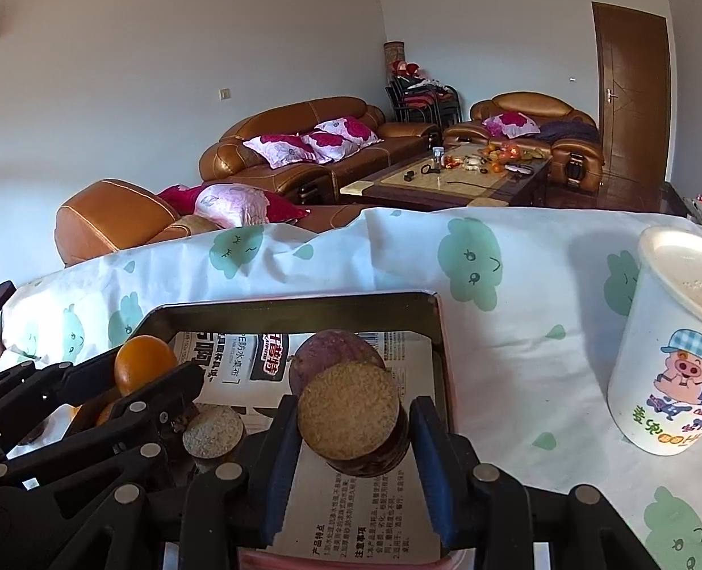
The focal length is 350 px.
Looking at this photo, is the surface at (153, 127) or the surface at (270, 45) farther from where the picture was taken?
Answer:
The surface at (270, 45).
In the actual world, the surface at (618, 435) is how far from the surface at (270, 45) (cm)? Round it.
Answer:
About 347 cm.
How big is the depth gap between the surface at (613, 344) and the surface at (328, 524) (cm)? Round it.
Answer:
About 5 cm.
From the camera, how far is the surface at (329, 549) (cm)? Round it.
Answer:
About 12 cm.
